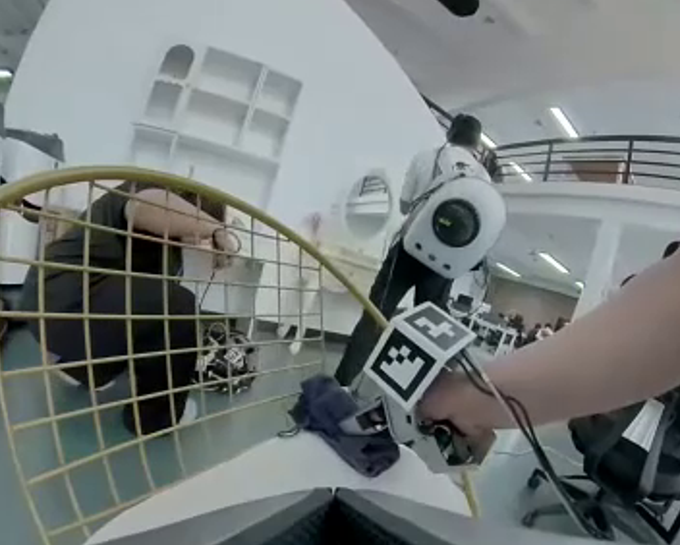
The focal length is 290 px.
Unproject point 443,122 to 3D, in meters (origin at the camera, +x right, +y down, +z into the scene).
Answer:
(1.707, -2.571, 4.771)

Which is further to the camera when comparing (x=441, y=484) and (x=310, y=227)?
(x=310, y=227)

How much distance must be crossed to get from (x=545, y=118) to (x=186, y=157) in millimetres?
7448

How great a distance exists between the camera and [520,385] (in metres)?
0.221

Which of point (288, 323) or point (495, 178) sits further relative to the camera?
point (495, 178)

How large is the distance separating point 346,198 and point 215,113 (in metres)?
1.165

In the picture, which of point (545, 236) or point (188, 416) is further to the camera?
point (545, 236)

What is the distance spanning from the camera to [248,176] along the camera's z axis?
6.827ft

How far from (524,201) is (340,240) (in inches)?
136.28

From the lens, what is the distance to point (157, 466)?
0.683 meters

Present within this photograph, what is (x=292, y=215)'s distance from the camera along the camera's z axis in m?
2.234

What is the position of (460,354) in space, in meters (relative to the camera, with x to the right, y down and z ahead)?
(0.110, 0.070, 0.245)

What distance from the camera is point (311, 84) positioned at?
7.077 feet

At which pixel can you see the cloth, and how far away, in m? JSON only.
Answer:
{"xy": [339, 414], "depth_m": 0.353}

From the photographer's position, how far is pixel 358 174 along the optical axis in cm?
245.3

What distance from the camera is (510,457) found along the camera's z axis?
1320mm

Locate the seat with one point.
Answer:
(198, 507)

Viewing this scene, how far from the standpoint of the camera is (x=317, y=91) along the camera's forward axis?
2.188m

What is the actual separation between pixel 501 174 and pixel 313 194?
4.657 meters
